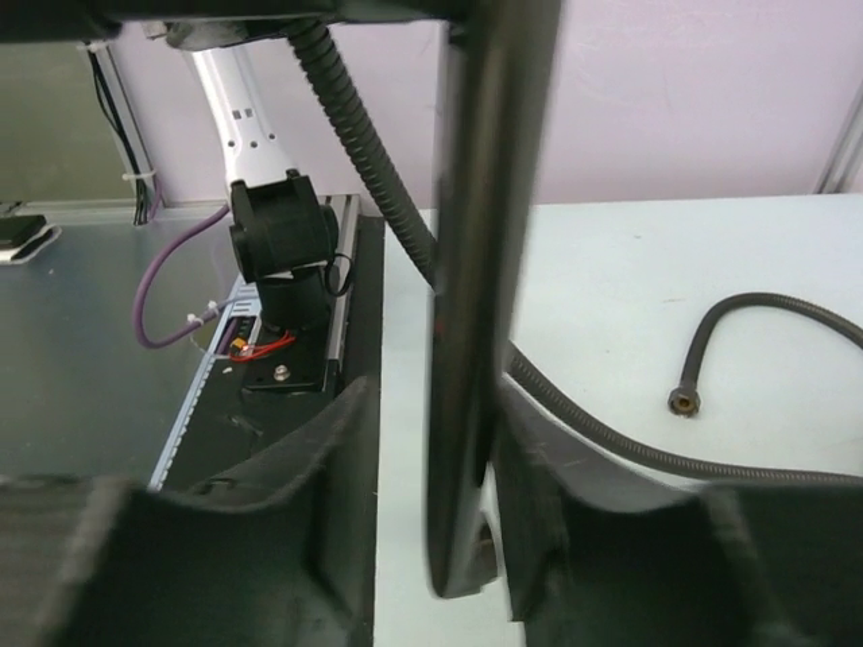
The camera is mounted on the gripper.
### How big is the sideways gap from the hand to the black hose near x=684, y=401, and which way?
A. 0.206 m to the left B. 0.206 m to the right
B

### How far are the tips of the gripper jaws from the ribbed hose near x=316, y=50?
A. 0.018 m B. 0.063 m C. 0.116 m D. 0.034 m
C

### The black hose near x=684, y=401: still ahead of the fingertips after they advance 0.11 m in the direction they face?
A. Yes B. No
A

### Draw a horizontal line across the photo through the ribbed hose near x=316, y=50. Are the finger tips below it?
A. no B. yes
B

